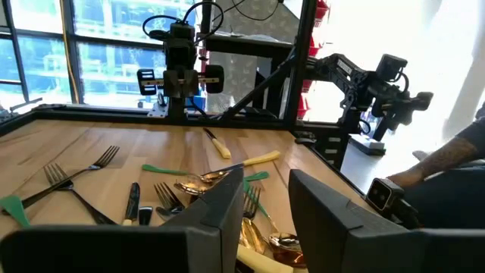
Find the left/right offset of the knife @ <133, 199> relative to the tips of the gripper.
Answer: For the knife @ <133, 199>: 18.5 cm to the left.
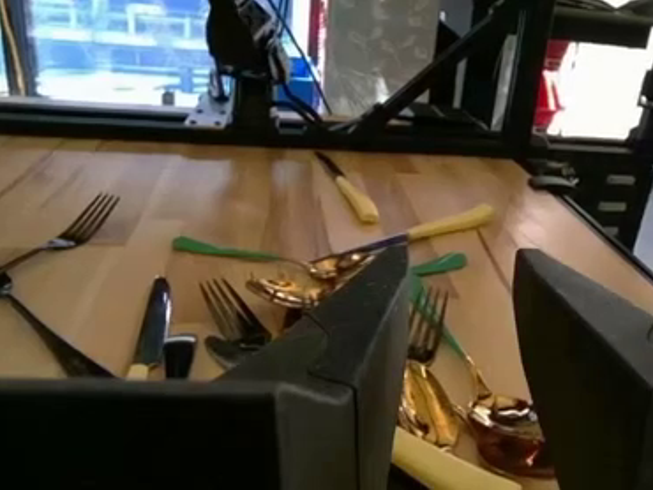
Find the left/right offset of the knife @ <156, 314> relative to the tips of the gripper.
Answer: For the knife @ <156, 314>: 18.5 cm to the left.
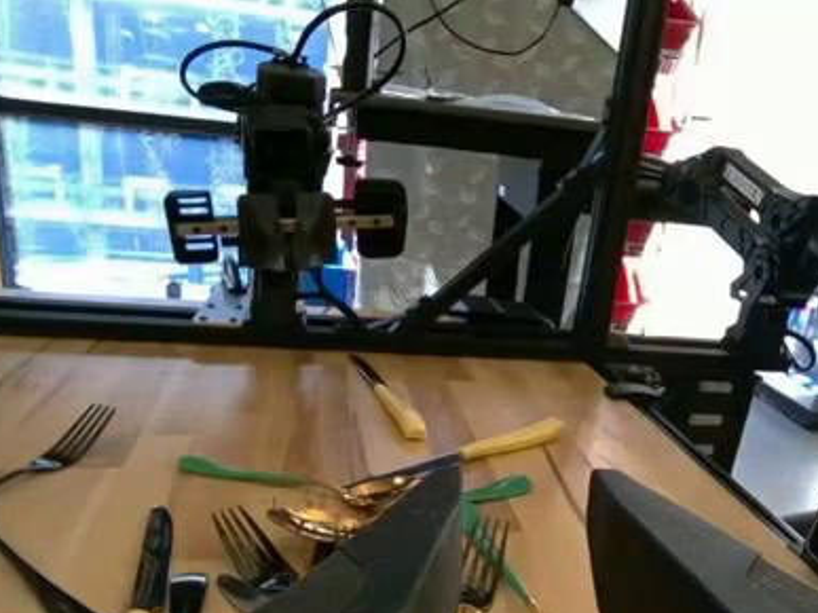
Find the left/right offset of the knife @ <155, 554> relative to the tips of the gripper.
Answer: For the knife @ <155, 554>: 18.5 cm to the left.
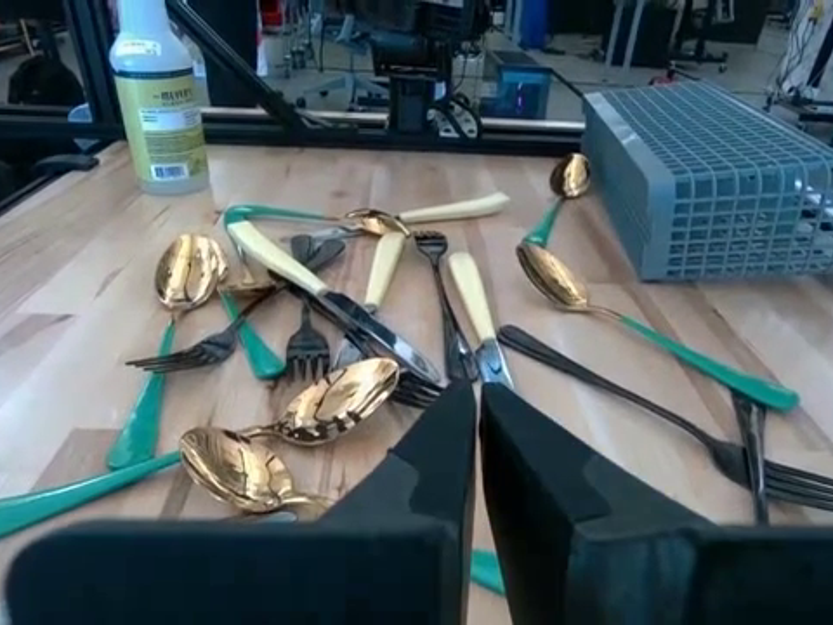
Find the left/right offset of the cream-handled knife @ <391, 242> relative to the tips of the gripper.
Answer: For the cream-handled knife @ <391, 242>: 4.0 cm to the left.
